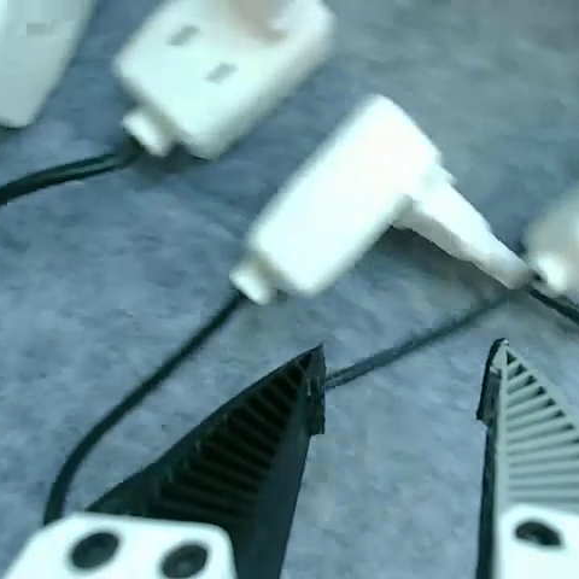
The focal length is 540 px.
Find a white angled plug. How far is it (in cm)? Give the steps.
Location: (208, 65)
Opposite edges: (121, 79), (304, 79)
Size in the image = 304 - 121 = 183 px
Actual size ≈ 4.7 cm
Distance = focal length · actual size / size in the image = 540 · 4.7 / 183 = 13.9 cm
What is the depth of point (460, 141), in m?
0.157
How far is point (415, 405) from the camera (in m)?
0.155
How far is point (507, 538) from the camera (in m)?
0.073
